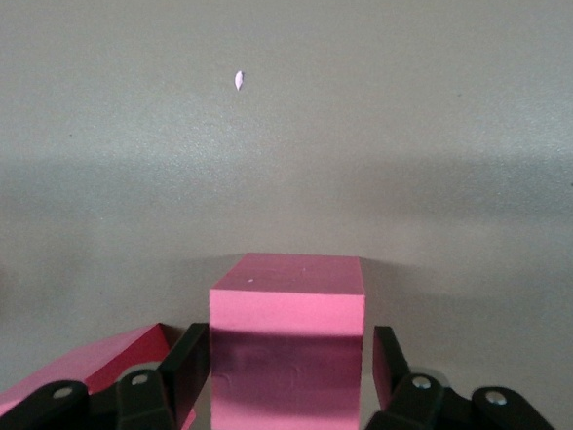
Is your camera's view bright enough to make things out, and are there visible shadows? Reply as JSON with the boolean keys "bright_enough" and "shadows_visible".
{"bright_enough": true, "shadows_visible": true}
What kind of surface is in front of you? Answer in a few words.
A plain, smooth grey surface
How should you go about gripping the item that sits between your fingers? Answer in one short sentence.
Centre the pink block between your fingers and close them gently on its opposite sides.
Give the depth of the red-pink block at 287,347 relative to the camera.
About 14.5cm
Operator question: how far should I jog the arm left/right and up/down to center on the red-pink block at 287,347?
Left: 0.0cm, then up: 1.1cm
